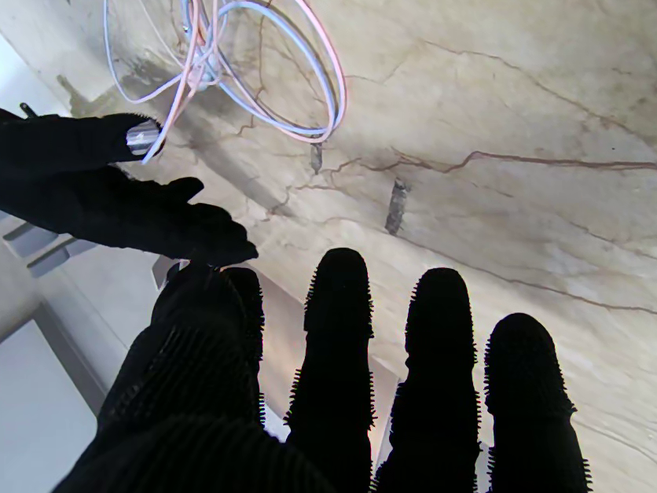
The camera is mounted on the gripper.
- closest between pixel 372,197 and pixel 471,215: Pixel 471,215.
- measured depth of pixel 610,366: 7 in.
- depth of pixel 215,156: 15 in.
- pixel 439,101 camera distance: 6 in.
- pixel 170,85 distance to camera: 13 in.
